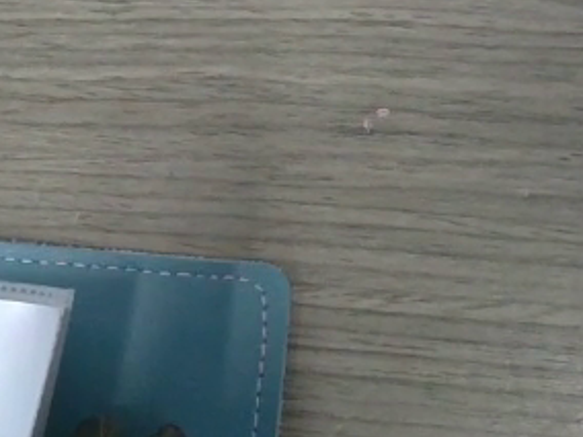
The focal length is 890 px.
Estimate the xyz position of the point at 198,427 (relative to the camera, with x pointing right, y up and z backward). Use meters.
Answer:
(-0.016, -0.036, -0.149)

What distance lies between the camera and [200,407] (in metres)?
0.149

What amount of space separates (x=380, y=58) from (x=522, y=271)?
0.041m

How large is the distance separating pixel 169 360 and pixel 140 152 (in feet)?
0.118

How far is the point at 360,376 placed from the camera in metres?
0.149

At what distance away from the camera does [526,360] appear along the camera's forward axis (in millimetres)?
147

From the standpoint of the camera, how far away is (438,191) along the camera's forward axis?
0.491 ft

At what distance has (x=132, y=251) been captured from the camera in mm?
152

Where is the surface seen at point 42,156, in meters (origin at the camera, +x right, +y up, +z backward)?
(-0.044, 0.011, -0.154)

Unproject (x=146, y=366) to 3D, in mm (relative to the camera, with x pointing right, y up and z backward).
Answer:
(-25, -25, -151)

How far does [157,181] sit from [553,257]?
0.213ft

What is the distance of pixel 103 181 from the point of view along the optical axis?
0.153m

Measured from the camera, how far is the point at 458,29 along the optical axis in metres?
0.151

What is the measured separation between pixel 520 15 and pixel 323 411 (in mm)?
70

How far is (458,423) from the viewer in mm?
147

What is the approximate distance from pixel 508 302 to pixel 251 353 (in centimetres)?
4.2

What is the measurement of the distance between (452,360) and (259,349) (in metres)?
0.031

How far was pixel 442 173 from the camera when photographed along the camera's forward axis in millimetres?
150
